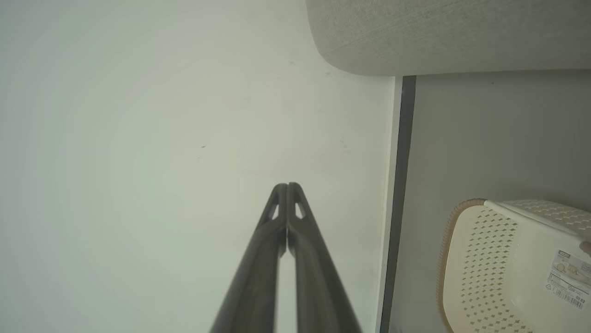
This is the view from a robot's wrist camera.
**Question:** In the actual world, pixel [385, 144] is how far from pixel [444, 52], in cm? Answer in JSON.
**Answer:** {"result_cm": 48.0}

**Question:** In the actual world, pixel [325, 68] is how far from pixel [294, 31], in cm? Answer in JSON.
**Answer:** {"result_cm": 10.9}

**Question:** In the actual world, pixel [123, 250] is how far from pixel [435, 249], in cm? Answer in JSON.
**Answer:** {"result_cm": 84.2}

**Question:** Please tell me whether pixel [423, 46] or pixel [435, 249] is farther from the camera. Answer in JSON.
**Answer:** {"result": "pixel [435, 249]"}

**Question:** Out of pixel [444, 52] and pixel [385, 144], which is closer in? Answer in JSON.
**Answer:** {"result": "pixel [444, 52]"}

